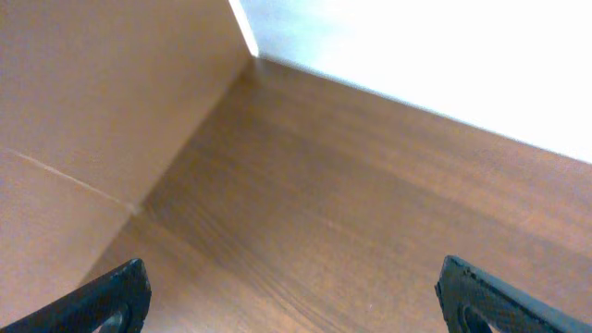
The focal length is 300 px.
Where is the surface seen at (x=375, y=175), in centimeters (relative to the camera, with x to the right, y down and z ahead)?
(13.6, 1.4, 52.7)

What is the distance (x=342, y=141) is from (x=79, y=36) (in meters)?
0.433

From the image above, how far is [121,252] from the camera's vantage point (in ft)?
1.820

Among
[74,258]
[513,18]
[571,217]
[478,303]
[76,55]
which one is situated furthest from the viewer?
[74,258]

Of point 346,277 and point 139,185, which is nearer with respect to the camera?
point 346,277

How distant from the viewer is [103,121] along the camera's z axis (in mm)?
466

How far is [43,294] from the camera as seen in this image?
492 mm

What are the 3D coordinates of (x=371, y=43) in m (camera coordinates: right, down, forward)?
(0.126, -0.212, 0.511)

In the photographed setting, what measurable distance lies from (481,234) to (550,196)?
12.5 cm

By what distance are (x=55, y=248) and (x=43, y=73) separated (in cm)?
27.8

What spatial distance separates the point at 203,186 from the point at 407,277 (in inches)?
15.56

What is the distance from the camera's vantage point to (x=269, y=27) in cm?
62.3

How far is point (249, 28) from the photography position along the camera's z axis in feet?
2.151

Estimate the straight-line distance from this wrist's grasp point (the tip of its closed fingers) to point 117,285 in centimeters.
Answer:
4.9

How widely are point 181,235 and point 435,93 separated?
0.521 metres

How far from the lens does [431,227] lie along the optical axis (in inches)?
18.50

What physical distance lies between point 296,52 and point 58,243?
21.87 inches

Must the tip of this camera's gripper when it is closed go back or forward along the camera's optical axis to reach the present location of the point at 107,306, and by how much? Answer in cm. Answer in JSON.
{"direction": "back", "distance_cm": 2.1}

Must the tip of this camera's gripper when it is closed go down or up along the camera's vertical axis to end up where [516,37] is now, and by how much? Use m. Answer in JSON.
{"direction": "up", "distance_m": 0.199}

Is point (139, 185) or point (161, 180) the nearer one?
point (139, 185)

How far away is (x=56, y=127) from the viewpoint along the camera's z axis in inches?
16.28

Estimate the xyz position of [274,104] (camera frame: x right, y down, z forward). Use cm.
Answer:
(-5.0, -13.2, 64.3)

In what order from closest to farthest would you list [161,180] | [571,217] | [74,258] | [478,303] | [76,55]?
[478,303]
[76,55]
[571,217]
[74,258]
[161,180]

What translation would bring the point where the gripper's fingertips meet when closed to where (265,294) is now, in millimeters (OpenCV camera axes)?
(-49, 167, 376)

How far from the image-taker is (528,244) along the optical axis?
0.433 m

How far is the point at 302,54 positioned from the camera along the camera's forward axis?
63.3 cm
